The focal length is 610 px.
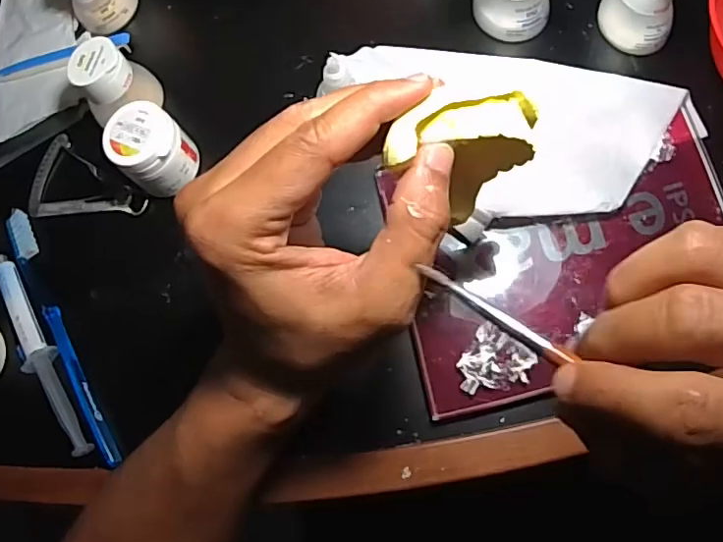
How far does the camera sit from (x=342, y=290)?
0.205 metres

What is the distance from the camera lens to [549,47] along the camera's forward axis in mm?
363

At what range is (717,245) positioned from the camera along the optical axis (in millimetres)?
148

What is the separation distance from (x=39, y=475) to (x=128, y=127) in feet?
0.704

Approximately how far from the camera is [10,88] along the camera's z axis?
1.318 feet

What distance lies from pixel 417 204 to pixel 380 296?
0.033 meters

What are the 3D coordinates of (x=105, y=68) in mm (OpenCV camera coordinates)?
(-156, -120, 328)

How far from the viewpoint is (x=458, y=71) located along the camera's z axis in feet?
1.136

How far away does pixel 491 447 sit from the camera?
30.8 cm

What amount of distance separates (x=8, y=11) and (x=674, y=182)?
1.745 ft

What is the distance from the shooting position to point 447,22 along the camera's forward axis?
419mm

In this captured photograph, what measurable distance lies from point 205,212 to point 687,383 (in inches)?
5.96

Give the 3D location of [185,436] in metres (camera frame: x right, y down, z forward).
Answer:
(-0.074, 0.073, 0.244)

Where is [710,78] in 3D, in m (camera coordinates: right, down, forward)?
(0.228, -0.116, 0.329)

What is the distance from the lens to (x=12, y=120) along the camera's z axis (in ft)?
1.296

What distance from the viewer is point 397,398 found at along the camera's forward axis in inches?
12.72
